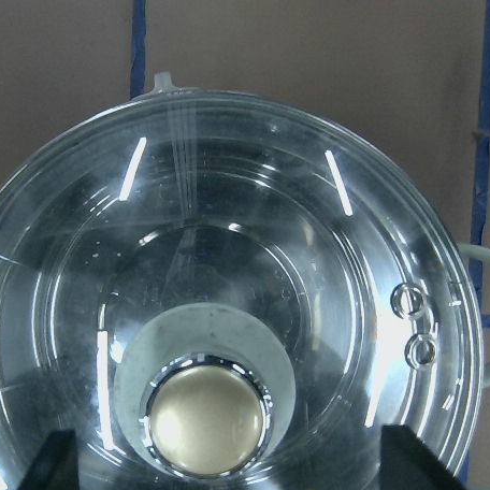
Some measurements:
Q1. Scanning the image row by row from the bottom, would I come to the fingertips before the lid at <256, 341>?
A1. yes

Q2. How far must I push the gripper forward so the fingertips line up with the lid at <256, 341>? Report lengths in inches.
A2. 1.2 inches

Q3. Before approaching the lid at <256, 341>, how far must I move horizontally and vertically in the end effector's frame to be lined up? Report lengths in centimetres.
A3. right 1.4 centimetres, up 2.5 centimetres

